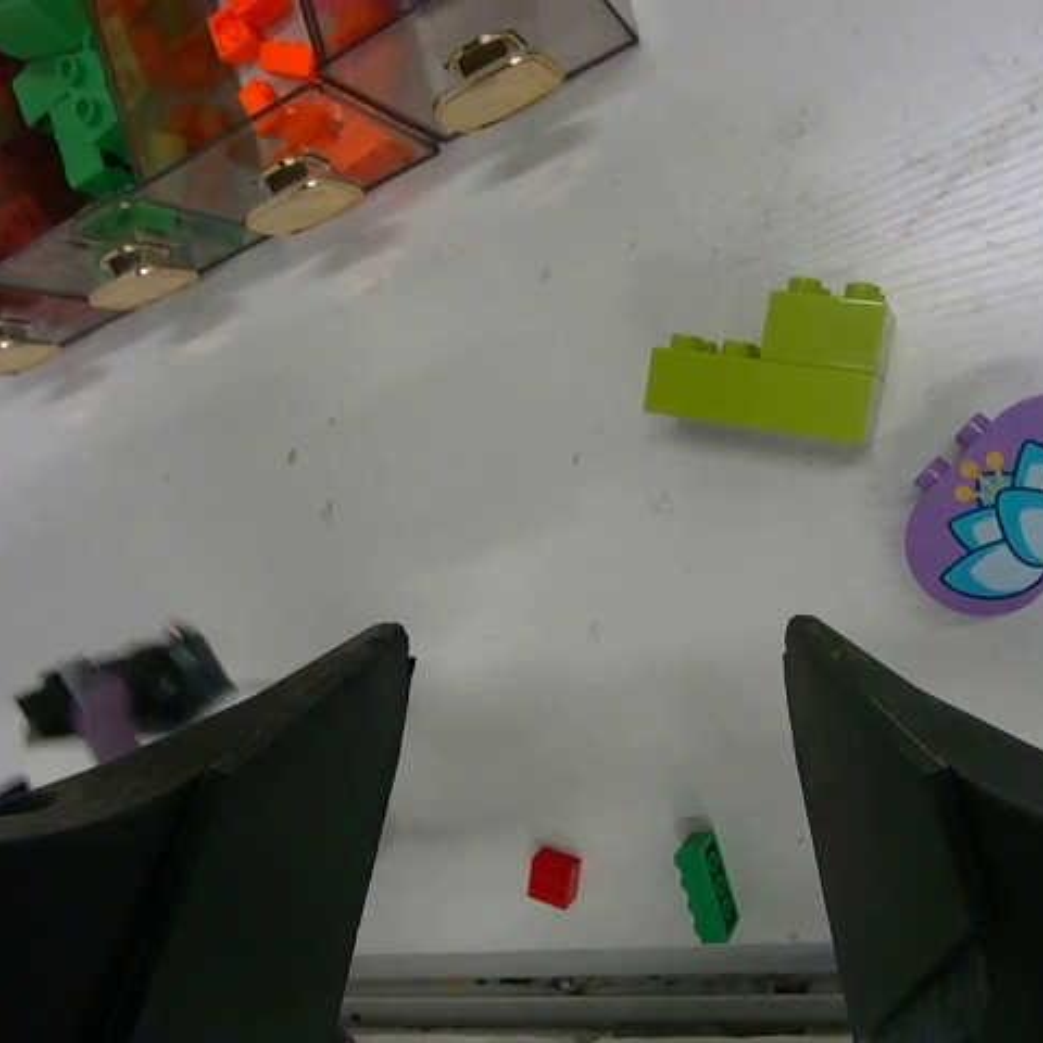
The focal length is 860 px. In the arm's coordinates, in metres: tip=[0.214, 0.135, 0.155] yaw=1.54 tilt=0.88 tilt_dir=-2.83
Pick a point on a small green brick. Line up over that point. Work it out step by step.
Small green brick: pixel (700, 859)
Spot straight below the gripper: (775, 563)
Error right in the picture: about -0.023 m
Error up in the picture: about -0.097 m
Picture right, in the arm's axes = (cos(yaw), sin(yaw)) = (cos(1.54), sin(1.54)) = (0.031, 1.000)
Picture up, in the arm's axes = (-sin(yaw), cos(yaw)) = (-1.000, 0.031)
Move = error right * picture right + error up * picture up = -0.023 * (0.031, 1.000) + (-0.097) * (-1.000, 0.031) = (0.096, -0.026) m
Target = tip + move = (0.214, 0.135) + (0.096, -0.026) = (0.310, 0.109) m
Length of the move = sqrt(0.096^2 + (-0.026)^2) = 0.099 m
Already lined up (within 0.02 m)? 0.099 >= 0.02, so no
